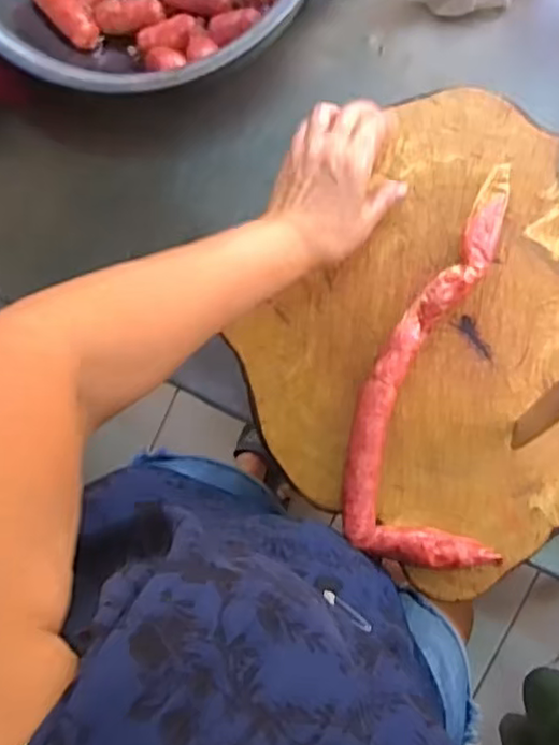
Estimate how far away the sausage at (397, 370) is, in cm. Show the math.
Edge pixels: (496, 165), (488, 564)
True span ≈ 33.6 cm
Span in the image = sqrt((496 - 488)^2 + (564 - 165)^2) = 399 px
Focal length ≈ 710 px
Distance from the camera = focal length * true span / span in the image = 710 * 33.6 / 399 = 59.8 cm
